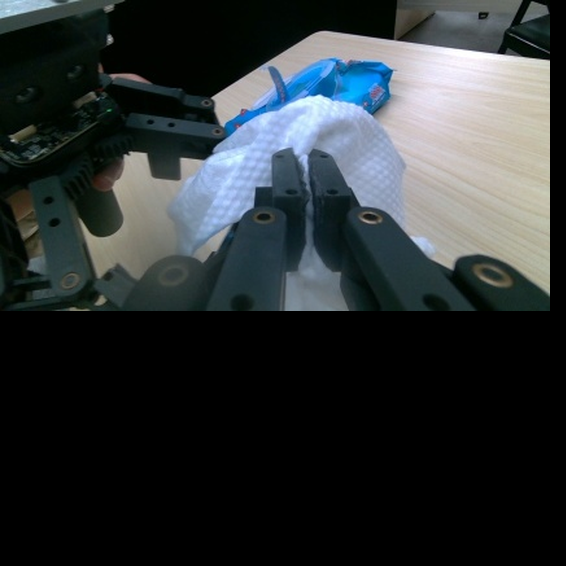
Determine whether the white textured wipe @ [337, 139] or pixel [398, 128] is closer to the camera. white textured wipe @ [337, 139]
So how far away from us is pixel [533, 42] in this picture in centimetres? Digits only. 78.1
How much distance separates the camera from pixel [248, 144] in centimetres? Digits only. 12.0
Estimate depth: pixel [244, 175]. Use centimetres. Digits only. 10.5
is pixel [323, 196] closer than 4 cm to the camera no
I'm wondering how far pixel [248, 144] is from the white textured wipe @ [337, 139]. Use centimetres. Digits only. 3.9
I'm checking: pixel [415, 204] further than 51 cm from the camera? no
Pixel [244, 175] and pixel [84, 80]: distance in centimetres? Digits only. 7.7
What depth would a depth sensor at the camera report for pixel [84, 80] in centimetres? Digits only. 11.5
